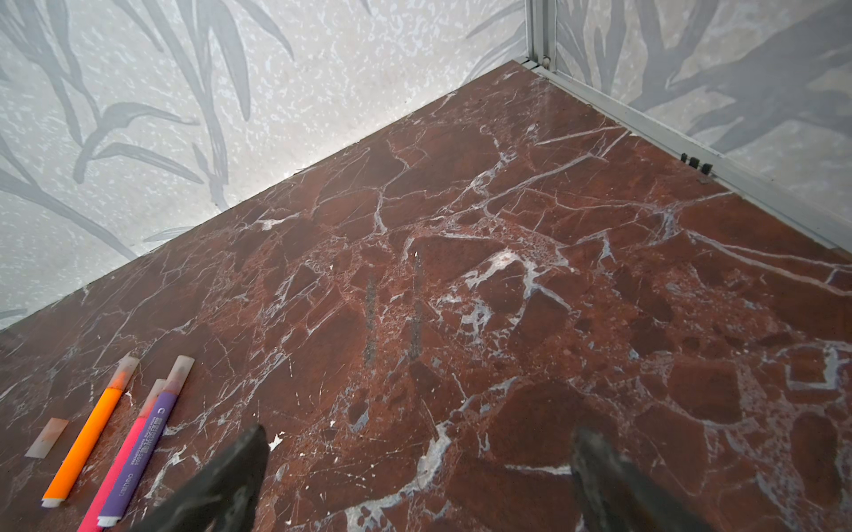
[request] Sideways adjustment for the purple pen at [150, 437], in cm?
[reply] Left by 24.3 centimetres.
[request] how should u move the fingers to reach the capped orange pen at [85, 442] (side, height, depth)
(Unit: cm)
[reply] Left by 32.9 centimetres / down by 19.5 centimetres / forward by 13.7 centimetres.
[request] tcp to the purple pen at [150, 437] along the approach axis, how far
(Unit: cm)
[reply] 12.3 centimetres.
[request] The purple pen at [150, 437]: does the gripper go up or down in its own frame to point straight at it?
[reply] Down.
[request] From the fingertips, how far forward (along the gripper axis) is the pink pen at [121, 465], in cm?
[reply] 10.5 centimetres.
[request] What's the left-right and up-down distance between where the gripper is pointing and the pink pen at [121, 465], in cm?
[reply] Left by 25.9 centimetres / down by 17.8 centimetres.
